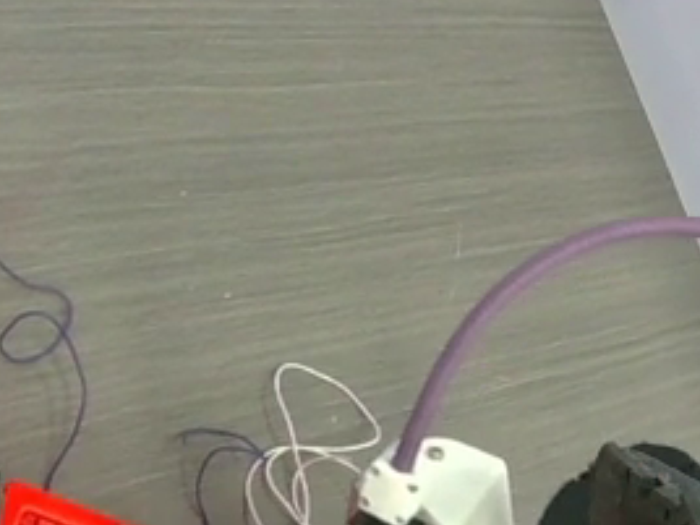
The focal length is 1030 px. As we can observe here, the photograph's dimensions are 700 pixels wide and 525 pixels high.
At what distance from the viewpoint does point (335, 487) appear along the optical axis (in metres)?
0.56

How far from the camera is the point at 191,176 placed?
0.59m

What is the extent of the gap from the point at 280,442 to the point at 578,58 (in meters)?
0.43

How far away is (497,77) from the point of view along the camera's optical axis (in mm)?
761

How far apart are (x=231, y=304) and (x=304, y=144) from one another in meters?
0.12

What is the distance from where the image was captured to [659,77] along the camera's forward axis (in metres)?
0.88

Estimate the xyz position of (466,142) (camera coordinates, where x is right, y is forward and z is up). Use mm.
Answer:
(79, 715, 81)

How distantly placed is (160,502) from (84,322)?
0.10m

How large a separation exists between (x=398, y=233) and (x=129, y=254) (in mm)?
181

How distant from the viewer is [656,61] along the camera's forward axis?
0.88 m

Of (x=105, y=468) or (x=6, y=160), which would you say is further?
(x=6, y=160)

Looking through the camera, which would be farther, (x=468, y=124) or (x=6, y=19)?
(x=468, y=124)

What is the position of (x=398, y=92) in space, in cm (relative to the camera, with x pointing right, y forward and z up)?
(3.2, 70.2, 11.3)

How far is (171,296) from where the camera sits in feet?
1.81

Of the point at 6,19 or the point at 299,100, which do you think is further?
the point at 299,100

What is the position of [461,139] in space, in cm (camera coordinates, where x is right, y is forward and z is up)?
(7.5, 71.3, 8.3)

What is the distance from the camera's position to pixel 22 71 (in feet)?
1.83

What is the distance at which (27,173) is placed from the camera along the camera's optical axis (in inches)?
21.11

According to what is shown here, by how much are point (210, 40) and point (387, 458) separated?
353 millimetres

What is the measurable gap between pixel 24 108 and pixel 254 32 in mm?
167

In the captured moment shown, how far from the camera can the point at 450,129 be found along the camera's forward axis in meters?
0.71

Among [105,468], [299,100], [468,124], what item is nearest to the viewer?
[105,468]

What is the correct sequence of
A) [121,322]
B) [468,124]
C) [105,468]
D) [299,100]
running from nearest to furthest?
1. [105,468]
2. [121,322]
3. [299,100]
4. [468,124]
